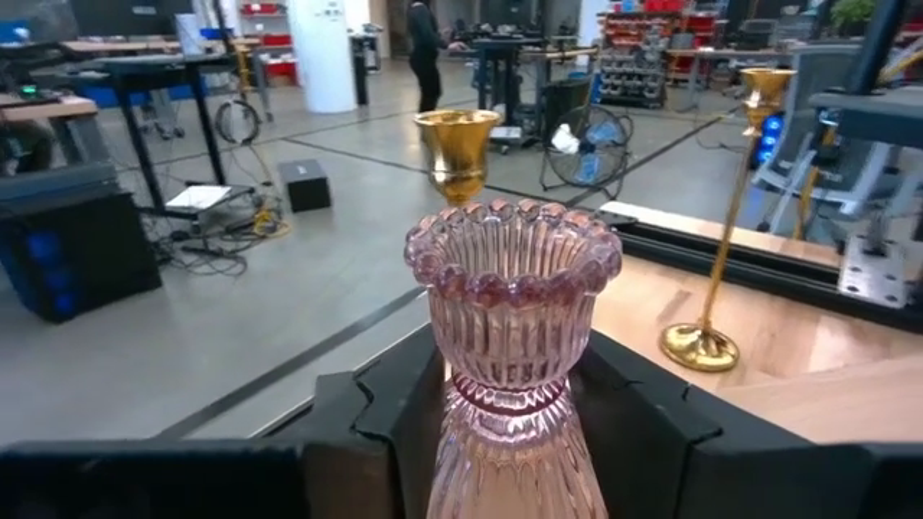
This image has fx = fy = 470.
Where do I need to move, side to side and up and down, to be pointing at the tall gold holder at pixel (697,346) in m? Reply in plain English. 0.196 meters right and 0.156 meters down, roughly.
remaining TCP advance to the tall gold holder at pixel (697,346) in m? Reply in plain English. The tall gold holder at pixel (697,346) is 0.269 meters ahead.
